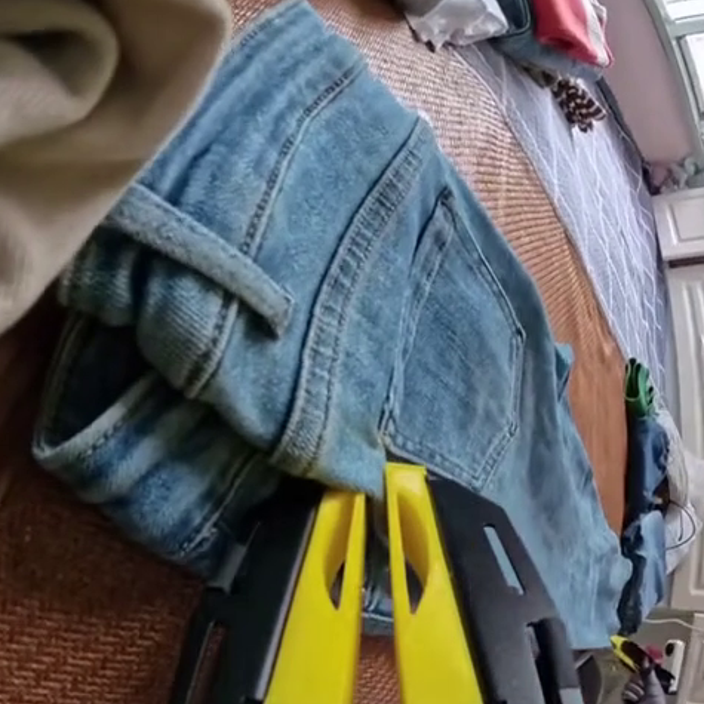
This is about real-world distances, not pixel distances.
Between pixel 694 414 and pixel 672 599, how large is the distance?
48.26 inches

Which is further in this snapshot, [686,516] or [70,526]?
[686,516]

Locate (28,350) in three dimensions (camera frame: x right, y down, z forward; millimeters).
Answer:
(-167, -12, 183)

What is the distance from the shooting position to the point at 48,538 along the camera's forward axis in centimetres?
17.5

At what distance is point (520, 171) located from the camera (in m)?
0.818

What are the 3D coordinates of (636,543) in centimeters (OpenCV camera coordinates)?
(109.5, 66.5, 123.5)

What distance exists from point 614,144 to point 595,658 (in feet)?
10.012

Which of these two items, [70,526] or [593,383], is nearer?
[70,526]

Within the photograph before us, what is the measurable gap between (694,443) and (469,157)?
2.627m

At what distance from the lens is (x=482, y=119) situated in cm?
71.3

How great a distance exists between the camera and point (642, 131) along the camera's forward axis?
9.233 feet

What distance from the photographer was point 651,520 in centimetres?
145.6

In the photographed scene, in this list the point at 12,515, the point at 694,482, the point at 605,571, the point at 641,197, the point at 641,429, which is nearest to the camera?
the point at 12,515

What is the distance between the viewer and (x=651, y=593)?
1.331 meters

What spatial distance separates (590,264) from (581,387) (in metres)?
0.496

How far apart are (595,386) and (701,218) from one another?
2.873 meters

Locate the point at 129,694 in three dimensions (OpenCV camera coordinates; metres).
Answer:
(-0.145, 0.196, 0.175)

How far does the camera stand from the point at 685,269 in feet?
8.681

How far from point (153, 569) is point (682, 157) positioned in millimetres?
4469

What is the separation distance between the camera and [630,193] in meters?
2.466

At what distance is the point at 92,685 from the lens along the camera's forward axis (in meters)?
0.163

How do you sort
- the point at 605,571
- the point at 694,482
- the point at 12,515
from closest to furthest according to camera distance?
the point at 12,515 → the point at 605,571 → the point at 694,482

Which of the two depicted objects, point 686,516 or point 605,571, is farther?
point 686,516
